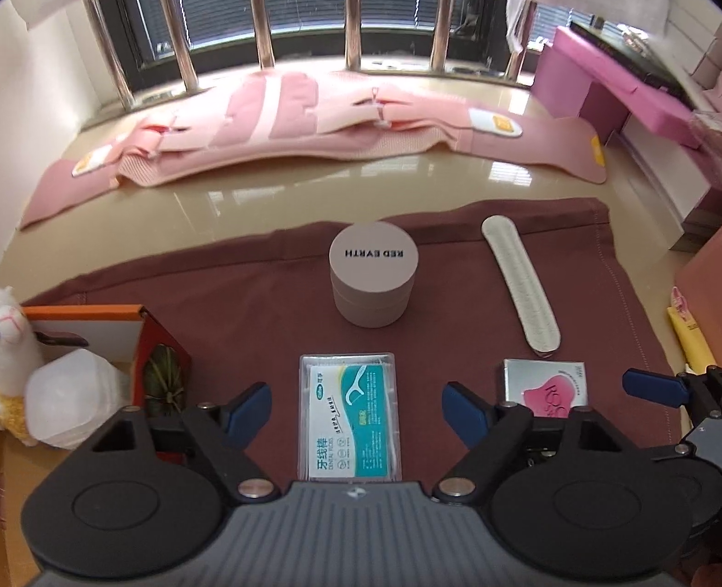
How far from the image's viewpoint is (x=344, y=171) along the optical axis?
0.325 m

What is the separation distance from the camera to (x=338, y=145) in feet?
1.097

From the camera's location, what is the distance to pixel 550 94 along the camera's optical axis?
40.6cm

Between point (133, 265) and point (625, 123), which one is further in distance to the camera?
point (625, 123)

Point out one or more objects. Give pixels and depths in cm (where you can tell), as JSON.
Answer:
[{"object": "long white strip", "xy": [522, 297], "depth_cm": 24.2}, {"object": "clear plastic tub", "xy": [71, 403]}, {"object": "maroon cloth", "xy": [250, 316], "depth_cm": 23.6}, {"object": "open cardboard box", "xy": [84, 311], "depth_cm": 16.1}, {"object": "plush alpaca", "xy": [6, 343]}, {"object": "clear dental floss box", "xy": [350, 417]}]

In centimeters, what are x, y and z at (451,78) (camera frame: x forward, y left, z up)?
(45.0, -14.1, 33.7)

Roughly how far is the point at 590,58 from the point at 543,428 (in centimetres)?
48.9

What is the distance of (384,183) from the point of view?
0.315m

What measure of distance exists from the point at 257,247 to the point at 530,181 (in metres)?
0.285

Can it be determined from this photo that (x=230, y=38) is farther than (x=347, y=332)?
Yes

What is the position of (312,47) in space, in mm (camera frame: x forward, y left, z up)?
(482, 82, 427)

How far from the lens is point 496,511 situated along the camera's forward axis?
49 mm

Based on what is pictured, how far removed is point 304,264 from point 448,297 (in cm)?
11.0

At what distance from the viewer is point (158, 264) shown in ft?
0.804

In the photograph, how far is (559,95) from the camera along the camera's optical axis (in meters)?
0.385

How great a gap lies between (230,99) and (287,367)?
1.285ft

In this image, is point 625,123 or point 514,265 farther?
point 625,123

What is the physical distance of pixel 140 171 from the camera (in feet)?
1.088
